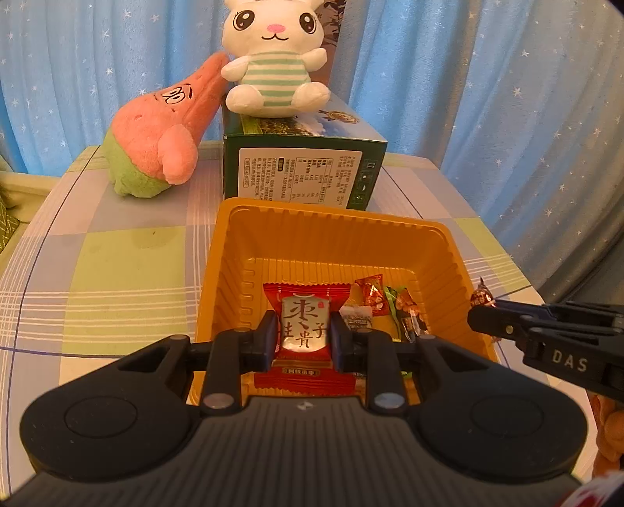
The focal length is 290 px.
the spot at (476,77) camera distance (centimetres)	52
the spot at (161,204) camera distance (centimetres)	38
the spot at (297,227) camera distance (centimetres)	32
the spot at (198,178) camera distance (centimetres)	43
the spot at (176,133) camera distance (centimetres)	33
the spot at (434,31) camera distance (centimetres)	46
